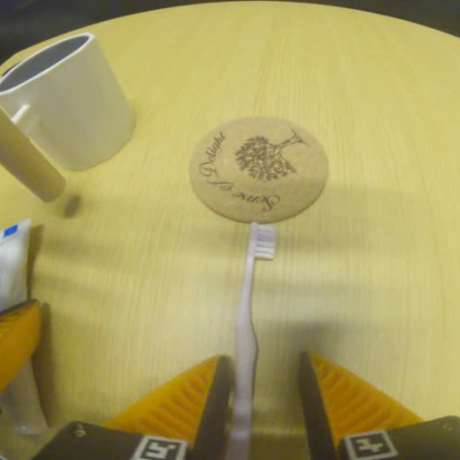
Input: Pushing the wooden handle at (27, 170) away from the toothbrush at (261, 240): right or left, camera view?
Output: left
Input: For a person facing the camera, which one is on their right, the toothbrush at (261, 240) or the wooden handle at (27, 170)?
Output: the wooden handle
